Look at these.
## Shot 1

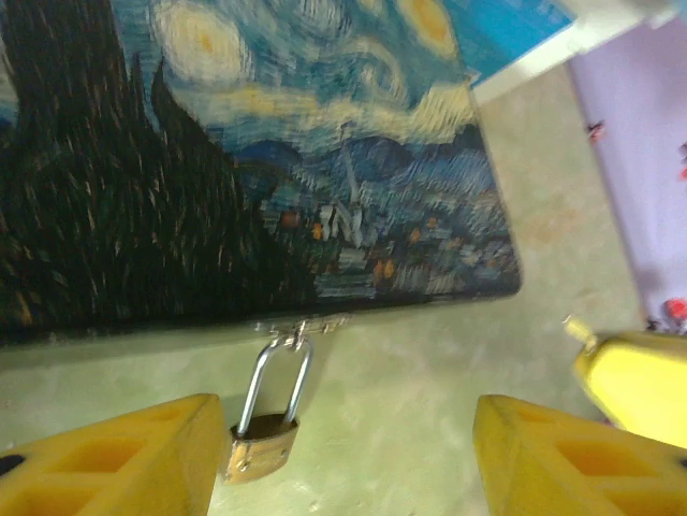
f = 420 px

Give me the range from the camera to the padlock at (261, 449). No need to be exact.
172mm

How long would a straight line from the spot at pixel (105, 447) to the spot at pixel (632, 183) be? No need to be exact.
738mm

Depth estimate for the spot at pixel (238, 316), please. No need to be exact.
115mm

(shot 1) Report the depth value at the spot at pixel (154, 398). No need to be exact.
173mm

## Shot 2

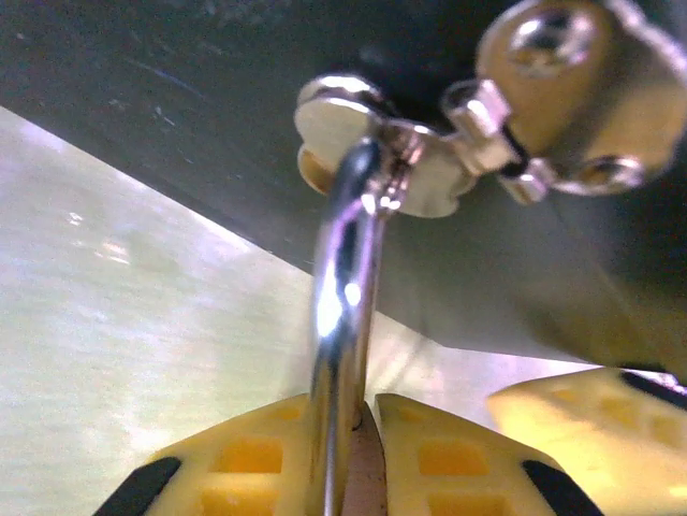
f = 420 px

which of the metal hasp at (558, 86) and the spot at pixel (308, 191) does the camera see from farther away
The spot at pixel (308, 191)

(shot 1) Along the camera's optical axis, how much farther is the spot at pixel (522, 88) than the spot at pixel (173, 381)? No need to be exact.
331mm

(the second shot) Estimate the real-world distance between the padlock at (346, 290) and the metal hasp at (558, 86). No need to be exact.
33mm

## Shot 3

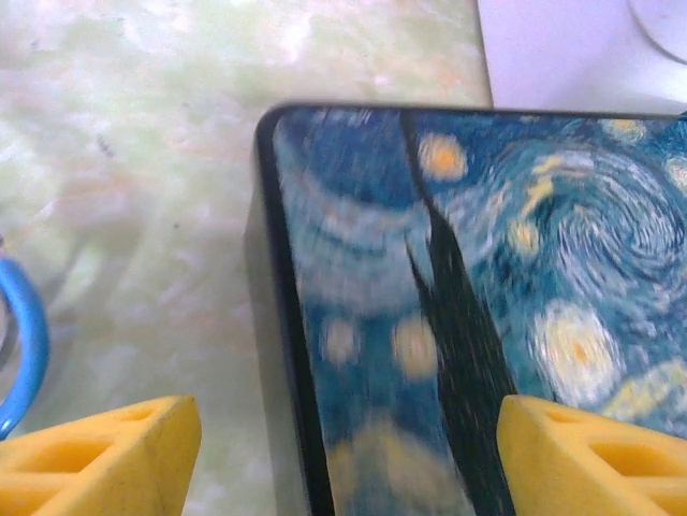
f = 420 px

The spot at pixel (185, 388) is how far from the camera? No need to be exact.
170mm

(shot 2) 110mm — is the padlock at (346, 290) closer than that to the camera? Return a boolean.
True

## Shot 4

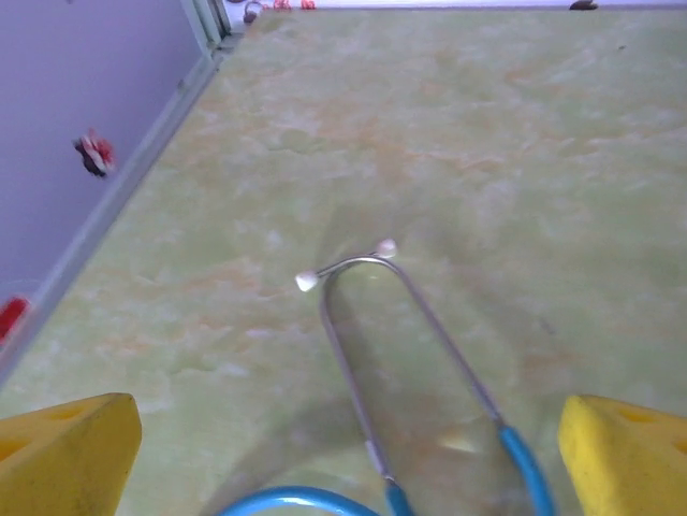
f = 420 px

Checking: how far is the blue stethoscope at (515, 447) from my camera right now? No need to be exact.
187mm

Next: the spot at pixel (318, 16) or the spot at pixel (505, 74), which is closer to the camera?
The spot at pixel (505, 74)

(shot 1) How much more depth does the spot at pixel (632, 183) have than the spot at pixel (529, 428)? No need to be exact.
548mm

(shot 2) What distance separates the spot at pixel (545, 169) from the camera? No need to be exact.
49mm

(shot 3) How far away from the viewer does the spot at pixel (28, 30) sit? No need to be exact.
201mm

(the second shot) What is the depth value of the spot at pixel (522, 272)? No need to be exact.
82mm

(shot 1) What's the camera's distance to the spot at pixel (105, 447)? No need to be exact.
70mm

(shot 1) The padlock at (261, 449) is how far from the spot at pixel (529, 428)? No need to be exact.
129mm

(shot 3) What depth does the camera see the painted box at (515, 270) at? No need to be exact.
131mm

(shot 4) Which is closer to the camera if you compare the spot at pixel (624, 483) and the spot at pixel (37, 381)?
The spot at pixel (624, 483)

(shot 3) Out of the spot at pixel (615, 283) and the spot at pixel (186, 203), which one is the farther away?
The spot at pixel (186, 203)

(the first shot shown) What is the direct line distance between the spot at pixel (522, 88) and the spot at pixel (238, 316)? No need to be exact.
516mm

